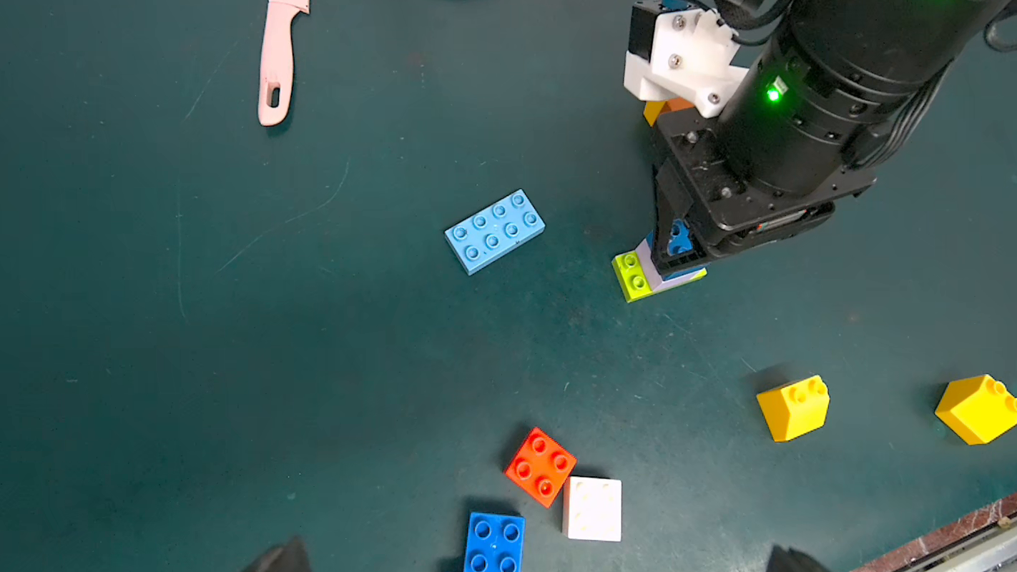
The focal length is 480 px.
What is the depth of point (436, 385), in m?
0.301
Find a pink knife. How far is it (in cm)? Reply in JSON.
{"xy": [283, 16], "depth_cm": 35.3}
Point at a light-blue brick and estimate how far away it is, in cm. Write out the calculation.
Location: (494, 231)
Edges: (456, 254), (534, 207)
Size in the image = √((534 − 456)² + (254 − 207)²) = 91 px
Real size ≈ 6.2 cm
Depth = focal length × real size ÷ size in the image = 480 × 6.2 ÷ 91 = 32.7 cm
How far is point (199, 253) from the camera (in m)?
0.302
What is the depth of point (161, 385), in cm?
27.8
